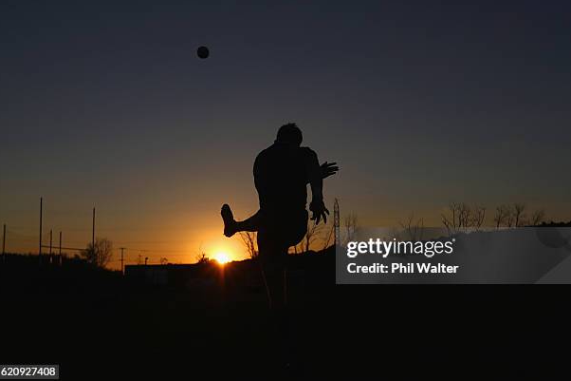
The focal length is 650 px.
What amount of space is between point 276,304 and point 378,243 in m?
42.4

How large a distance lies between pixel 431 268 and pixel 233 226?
4349cm

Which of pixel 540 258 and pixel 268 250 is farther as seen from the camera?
pixel 540 258

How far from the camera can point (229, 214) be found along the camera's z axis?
5971mm

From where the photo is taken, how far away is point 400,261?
45.8 metres

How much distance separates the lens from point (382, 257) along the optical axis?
50644mm

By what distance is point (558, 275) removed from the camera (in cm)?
4048

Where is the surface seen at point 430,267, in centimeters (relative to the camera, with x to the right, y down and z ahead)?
(1056, 561, 4743)

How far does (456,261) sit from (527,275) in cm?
516

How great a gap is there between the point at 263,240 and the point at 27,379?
2.11m

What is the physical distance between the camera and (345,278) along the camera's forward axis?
4373cm

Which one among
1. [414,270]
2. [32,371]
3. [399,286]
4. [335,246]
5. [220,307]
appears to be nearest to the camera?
[32,371]

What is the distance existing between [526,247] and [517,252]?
1002 mm

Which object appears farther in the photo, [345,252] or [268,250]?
[345,252]

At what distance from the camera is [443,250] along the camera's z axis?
50.8 metres

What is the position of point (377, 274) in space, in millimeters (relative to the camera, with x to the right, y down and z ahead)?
(7031, 6411, 49923)

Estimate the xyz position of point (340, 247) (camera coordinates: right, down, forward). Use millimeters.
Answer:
(4391, 4581, 52323)

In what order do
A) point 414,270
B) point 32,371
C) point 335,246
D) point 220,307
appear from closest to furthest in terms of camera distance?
point 32,371 < point 220,307 < point 414,270 < point 335,246

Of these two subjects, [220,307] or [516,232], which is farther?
[516,232]

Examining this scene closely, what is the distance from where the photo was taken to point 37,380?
4748 millimetres

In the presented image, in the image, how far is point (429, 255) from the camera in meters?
47.7

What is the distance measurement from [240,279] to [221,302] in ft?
162

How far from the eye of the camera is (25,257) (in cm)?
6529
